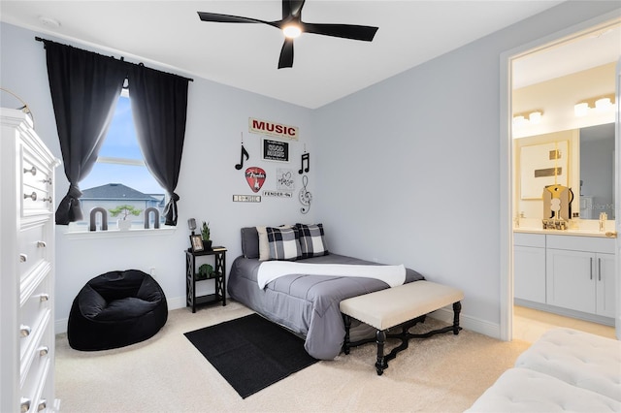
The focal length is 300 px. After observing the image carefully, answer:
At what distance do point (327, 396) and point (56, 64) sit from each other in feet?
11.8

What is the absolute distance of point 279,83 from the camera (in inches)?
150

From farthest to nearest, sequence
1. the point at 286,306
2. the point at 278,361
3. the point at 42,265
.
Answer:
the point at 286,306, the point at 278,361, the point at 42,265

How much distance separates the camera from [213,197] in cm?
375

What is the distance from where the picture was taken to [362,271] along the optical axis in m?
3.03

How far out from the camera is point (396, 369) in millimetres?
2174

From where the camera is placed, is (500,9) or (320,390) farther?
(500,9)

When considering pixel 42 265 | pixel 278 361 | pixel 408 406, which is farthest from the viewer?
pixel 278 361

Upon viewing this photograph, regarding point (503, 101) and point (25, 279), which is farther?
point (503, 101)

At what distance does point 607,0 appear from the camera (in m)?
2.13

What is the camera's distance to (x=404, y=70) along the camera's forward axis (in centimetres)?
344

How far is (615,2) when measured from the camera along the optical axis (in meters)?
2.10

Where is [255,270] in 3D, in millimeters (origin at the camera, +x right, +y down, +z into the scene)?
(-620, 730, 3346)

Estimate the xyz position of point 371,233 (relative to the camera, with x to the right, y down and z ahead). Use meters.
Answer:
(0.79, 0.35, 3.88)

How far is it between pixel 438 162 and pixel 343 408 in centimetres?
247

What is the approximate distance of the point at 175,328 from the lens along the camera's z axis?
2.91 meters

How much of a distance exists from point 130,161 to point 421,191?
128 inches

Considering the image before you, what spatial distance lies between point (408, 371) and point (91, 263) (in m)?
3.06

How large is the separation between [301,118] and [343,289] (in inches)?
118

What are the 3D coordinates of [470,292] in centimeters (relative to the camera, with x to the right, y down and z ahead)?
(156, 84, 289)

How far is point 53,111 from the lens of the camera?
2.74 metres

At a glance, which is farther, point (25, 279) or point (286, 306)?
point (286, 306)

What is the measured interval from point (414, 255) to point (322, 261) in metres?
1.10
